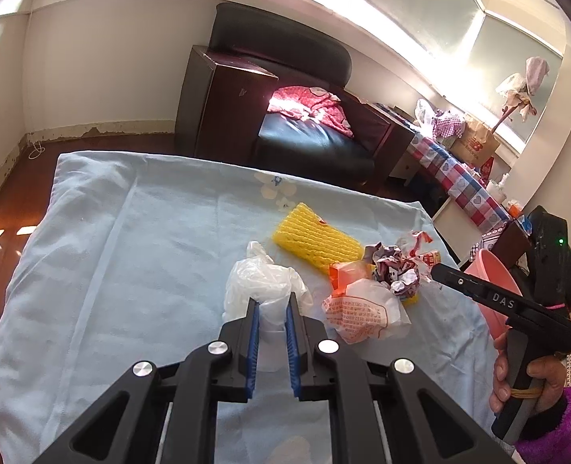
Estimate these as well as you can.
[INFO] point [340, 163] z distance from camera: 90.8 cm
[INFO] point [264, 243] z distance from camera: 22.1 cm
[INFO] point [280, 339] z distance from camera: 12.1 cm
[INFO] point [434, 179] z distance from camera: 142.2 cm
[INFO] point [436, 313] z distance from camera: 24.5 cm
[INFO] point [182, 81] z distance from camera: 105.0 cm
